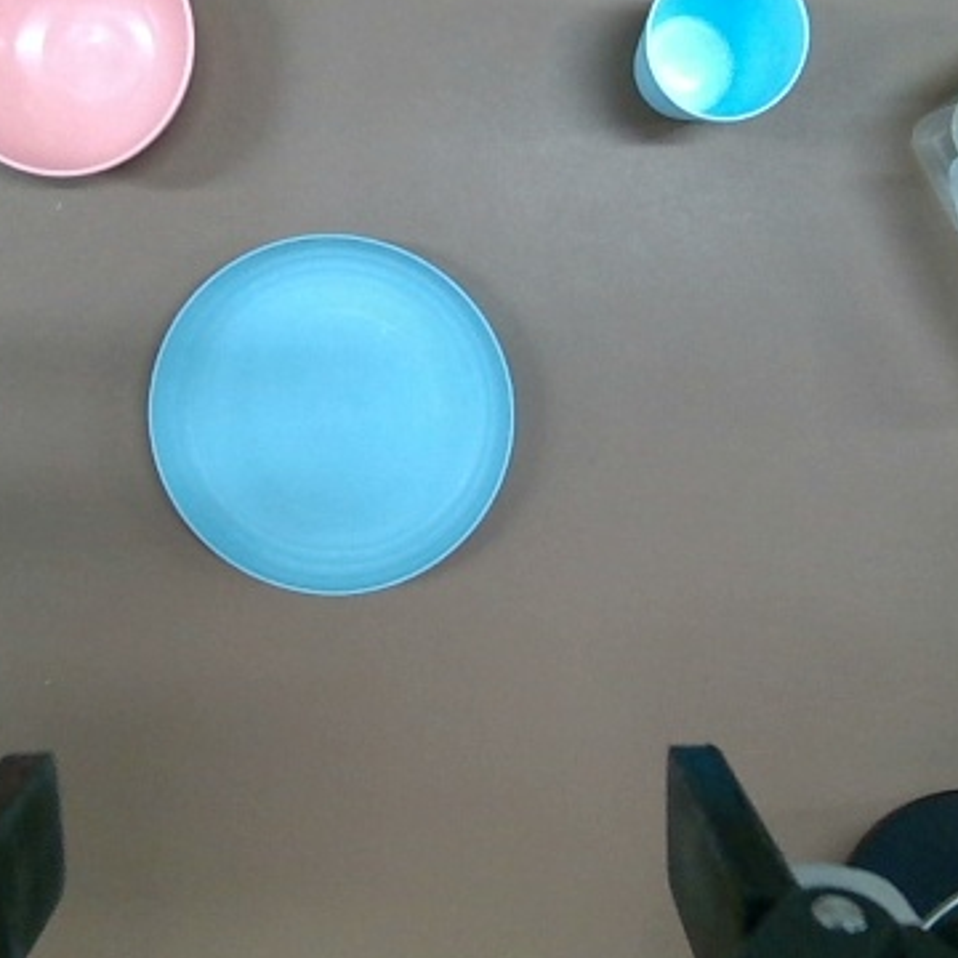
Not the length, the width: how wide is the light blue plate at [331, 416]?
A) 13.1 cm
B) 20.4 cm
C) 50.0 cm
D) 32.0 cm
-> B
